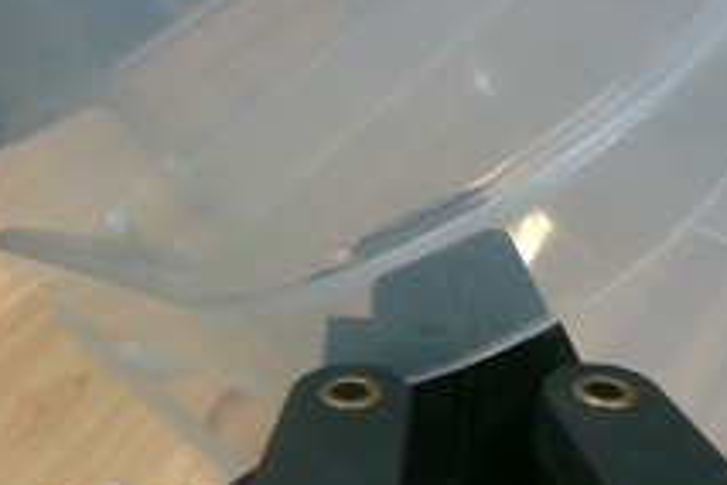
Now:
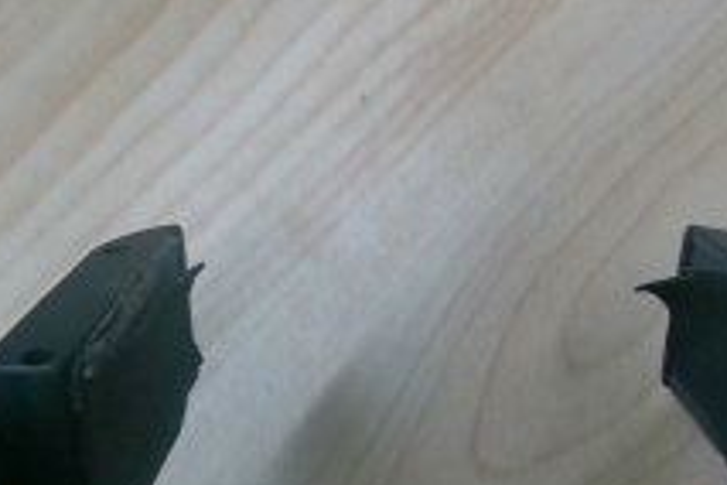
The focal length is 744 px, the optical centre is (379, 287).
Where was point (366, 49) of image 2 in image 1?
out of view
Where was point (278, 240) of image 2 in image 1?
out of view
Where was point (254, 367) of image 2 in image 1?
out of view
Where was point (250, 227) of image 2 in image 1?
out of view
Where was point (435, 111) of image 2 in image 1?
out of view
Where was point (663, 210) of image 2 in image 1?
out of view
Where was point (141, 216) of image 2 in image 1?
out of view
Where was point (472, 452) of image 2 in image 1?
out of view
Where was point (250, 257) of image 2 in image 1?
out of view
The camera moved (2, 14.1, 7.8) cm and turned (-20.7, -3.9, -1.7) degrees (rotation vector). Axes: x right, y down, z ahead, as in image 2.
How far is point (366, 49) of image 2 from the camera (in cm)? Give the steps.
In image 1: out of view, so can't triangulate
Estimated depth ~ 14.3 cm
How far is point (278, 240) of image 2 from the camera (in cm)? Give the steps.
In image 1: out of view, so can't triangulate
Estimated depth ~ 13.4 cm
